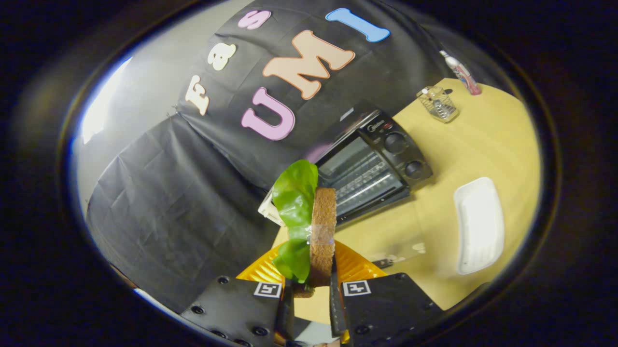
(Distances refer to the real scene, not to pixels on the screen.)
What is the Euclidean distance between the point at column 421, row 166 and the point at column 320, row 254?
27 centimeters
What is the Euclidean distance between the point at column 229, row 108 and the point at column 244, row 153?
36 centimeters
What is the Euclidean distance between the point at column 424, row 250 and the point at column 396, row 144?
22 centimeters
Tell which is farther away: the point at column 244, row 153 or the point at column 396, row 144.
the point at column 244, row 153
How far off is the point at column 217, row 248 from whoever took this picture?
79 centimeters
Say which is nearer to the lens: the point at column 320, row 254 or the point at column 424, row 250.
the point at column 320, row 254
